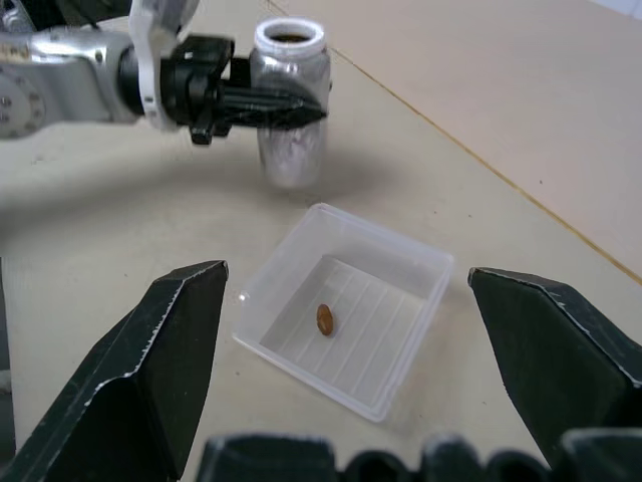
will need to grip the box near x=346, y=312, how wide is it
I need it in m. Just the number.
0.111
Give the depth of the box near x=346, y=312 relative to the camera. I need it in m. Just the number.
0.271
